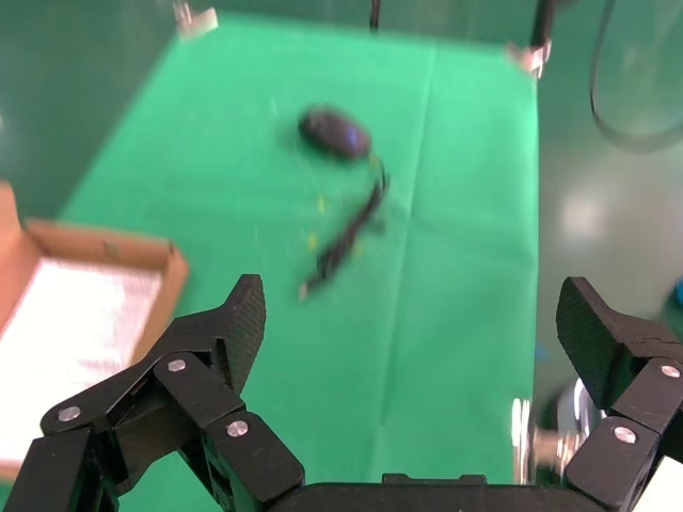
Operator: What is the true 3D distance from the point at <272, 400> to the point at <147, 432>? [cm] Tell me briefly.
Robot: Best guess: 38.3 cm.
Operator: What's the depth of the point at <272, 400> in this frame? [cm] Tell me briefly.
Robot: 47.3 cm.
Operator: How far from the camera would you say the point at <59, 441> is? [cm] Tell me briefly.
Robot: Roughly 9.0 cm.
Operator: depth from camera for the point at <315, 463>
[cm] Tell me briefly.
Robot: Estimated at 43.9 cm.
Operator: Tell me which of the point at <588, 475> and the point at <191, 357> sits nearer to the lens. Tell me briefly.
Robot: It's the point at <588, 475>.
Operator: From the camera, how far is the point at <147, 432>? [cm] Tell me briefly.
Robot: About 10.6 cm from the camera.
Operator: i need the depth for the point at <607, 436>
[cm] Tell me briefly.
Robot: Roughly 8.1 cm from the viewpoint.
